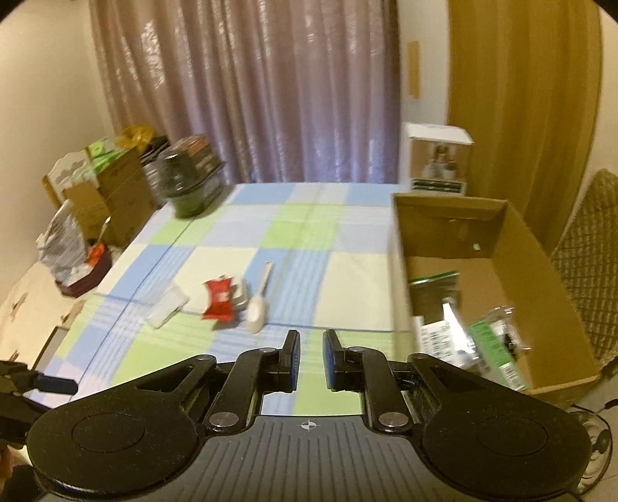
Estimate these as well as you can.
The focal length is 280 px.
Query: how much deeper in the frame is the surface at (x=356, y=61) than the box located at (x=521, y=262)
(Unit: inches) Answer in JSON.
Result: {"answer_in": 30.8}
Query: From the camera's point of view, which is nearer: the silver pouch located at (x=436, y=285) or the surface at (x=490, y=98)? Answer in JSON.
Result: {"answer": "silver pouch located at (x=436, y=285)"}
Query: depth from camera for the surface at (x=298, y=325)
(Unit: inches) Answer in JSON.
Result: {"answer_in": 16.7}
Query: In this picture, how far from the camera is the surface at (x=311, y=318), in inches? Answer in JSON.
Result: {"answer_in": 17.0}
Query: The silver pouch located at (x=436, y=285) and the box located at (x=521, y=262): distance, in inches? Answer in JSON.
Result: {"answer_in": 5.9}
